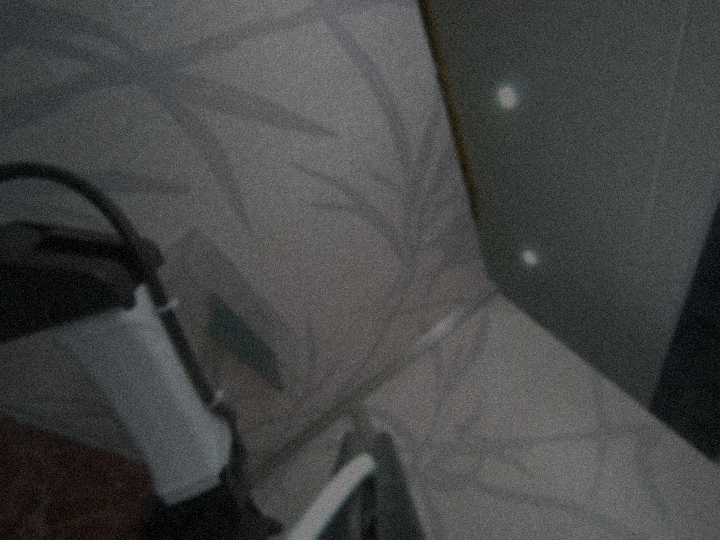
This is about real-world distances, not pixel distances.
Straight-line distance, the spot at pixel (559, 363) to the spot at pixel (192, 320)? 34.3 in
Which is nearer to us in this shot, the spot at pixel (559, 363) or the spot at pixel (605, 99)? The spot at pixel (559, 363)
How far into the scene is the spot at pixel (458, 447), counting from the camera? 29.7 in
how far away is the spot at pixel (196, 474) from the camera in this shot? 10.6 in
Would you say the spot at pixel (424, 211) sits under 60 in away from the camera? Yes
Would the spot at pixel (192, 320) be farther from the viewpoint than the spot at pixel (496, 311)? No
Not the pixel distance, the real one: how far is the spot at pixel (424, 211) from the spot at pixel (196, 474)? 24.9 in
